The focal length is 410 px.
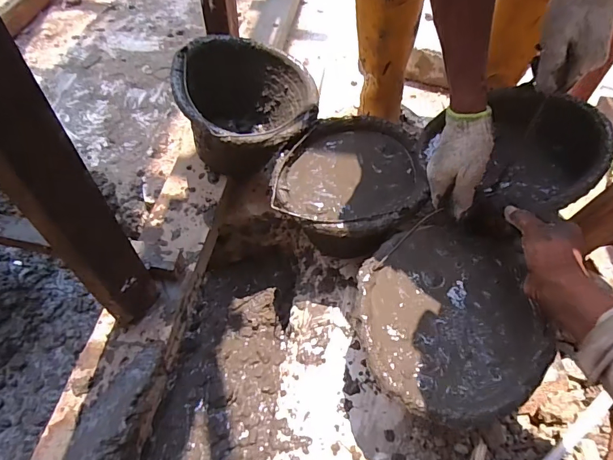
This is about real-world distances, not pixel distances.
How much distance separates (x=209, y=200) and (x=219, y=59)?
257 mm

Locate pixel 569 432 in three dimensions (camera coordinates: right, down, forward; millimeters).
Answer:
(358, 275, 563)

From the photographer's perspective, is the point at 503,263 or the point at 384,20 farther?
the point at 384,20

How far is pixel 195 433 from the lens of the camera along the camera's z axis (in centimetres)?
68.0

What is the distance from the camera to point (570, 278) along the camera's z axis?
44.3 cm

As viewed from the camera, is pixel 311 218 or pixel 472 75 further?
pixel 311 218

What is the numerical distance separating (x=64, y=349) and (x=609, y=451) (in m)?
0.89

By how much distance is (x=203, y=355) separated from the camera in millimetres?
775

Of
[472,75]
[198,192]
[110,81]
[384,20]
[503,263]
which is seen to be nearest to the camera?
[472,75]

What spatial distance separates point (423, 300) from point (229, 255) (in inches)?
17.40

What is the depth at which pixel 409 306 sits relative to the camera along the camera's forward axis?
1.731 feet

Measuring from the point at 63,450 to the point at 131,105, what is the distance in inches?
29.19

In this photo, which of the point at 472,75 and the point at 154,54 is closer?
the point at 472,75

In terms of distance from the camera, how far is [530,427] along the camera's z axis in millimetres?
596

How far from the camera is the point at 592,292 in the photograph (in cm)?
43.5

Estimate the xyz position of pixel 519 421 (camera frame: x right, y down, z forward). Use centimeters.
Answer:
(31.0, 27.9, 60.3)

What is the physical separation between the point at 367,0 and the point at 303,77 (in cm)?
16.6

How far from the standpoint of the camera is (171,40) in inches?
45.04

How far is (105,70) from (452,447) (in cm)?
111.3

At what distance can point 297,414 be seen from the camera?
0.61m

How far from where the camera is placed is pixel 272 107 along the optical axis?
2.718 ft

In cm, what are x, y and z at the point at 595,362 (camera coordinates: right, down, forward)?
(28.6, 13.1, 41.0)

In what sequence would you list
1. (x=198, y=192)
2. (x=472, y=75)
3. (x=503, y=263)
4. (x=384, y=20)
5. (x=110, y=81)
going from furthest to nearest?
(x=110, y=81) > (x=198, y=192) > (x=384, y=20) > (x=503, y=263) > (x=472, y=75)
